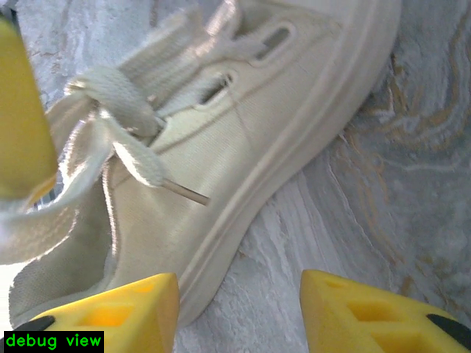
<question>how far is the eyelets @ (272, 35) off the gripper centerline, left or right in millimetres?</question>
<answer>15mm to the right</answer>
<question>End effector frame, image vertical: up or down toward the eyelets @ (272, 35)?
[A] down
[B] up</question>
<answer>[B] up</answer>
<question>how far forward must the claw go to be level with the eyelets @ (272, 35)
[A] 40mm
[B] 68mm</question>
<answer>[B] 68mm</answer>
